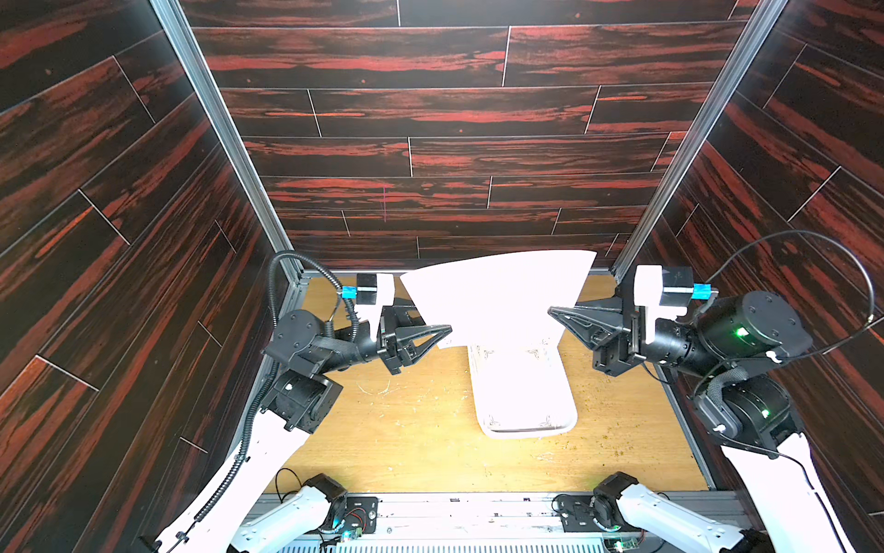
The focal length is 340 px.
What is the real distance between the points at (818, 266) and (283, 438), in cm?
91.4
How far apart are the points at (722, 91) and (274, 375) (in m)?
1.11
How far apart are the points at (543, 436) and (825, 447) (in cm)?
50.3
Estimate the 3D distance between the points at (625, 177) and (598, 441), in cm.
73.0
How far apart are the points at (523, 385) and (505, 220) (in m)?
0.53
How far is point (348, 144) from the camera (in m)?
0.89
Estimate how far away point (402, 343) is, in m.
0.45
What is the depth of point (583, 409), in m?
0.91
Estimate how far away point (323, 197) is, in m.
1.02
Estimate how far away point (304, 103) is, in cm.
80.5
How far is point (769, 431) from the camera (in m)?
0.35
